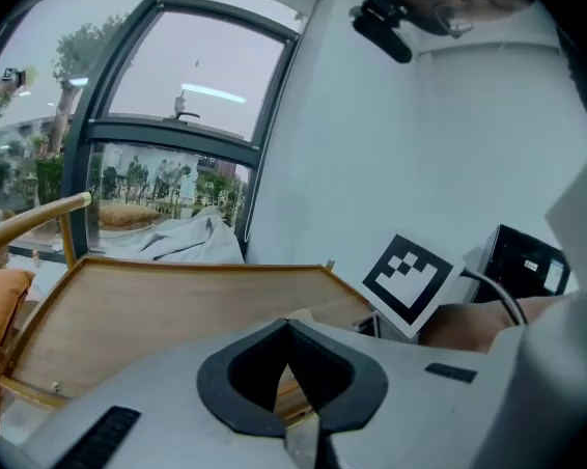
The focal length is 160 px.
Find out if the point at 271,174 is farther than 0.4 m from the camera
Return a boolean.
True

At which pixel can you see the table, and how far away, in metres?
155,314, 0.164 m

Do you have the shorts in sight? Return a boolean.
False

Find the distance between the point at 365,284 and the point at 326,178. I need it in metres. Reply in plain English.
I get 0.453 m.

